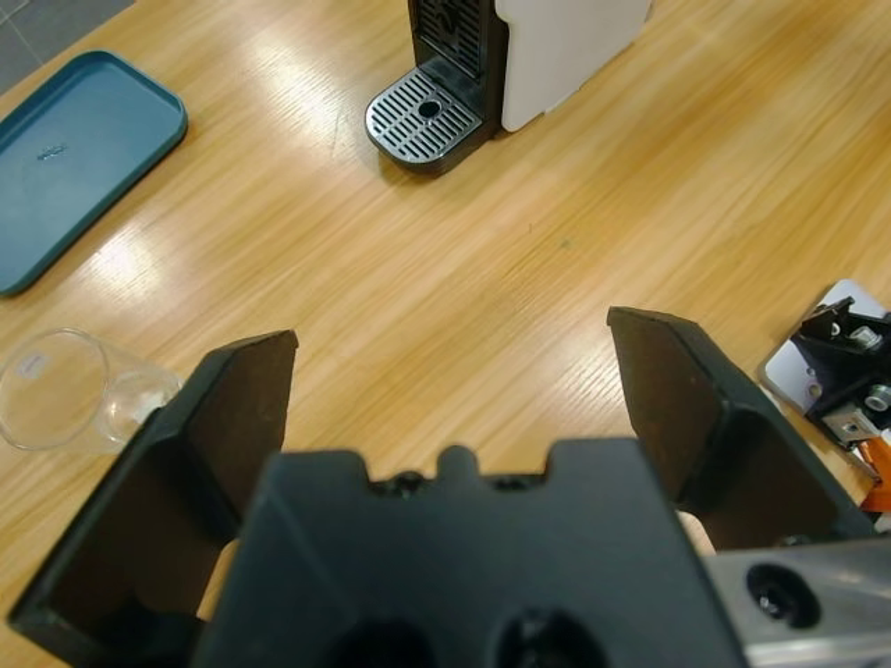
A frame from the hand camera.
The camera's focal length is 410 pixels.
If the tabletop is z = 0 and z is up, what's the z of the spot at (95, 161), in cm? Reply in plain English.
The spot at (95, 161) is 0.0 centimeters above the tabletop.
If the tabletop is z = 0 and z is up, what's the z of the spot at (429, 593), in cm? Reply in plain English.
Measured up from the tabletop, the spot at (429, 593) is at 25.5 centimeters.
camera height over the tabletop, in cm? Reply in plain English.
The camera is 30.2 centimeters above the tabletop.
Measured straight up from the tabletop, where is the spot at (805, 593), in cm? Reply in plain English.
Relative to the tabletop, the height of the spot at (805, 593) is 25.0 centimeters.
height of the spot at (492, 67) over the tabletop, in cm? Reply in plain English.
The spot at (492, 67) is 6.9 centimeters above the tabletop.
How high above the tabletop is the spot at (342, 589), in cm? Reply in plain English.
Relative to the tabletop, the height of the spot at (342, 589) is 25.5 centimeters.
